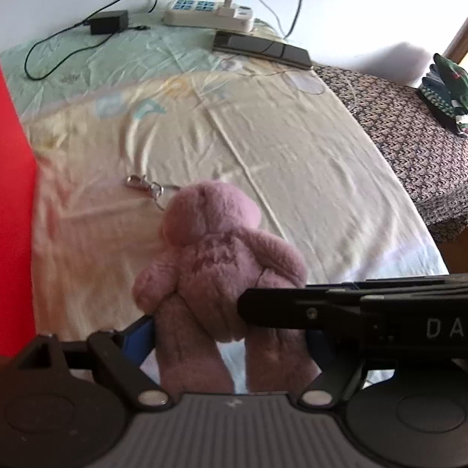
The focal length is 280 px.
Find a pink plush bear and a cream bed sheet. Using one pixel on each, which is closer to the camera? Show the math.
Pink plush bear: at (212, 254), depth ≈ 14.5 cm
Cream bed sheet: at (302, 168), depth ≈ 27.8 cm
Compare the depths: 14.5 < 27.8
Answer: pink plush bear
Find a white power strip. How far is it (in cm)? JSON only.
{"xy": [209, 15], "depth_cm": 36.8}
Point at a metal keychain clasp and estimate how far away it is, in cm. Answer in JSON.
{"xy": [141, 183], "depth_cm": 23.4}
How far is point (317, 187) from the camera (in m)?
0.27
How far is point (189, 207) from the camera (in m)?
0.16
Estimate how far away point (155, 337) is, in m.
0.13
